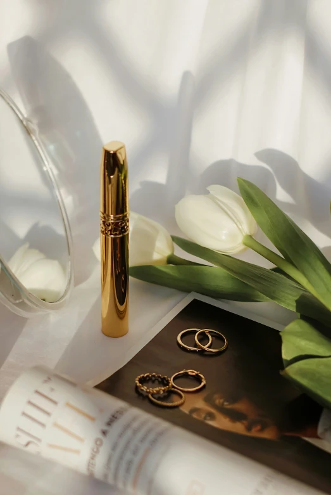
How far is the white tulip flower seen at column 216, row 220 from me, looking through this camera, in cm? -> 54.1 centimetres, roughly.
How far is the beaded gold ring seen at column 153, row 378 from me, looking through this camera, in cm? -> 50.5 centimetres, roughly.
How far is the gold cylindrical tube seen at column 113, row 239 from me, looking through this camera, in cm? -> 50.8 centimetres, roughly.
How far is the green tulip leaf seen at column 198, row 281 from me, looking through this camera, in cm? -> 55.1 centimetres, roughly.
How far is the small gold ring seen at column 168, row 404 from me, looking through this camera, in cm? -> 48.5 centimetres, roughly.
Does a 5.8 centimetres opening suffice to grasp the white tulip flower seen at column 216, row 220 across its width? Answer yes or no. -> yes
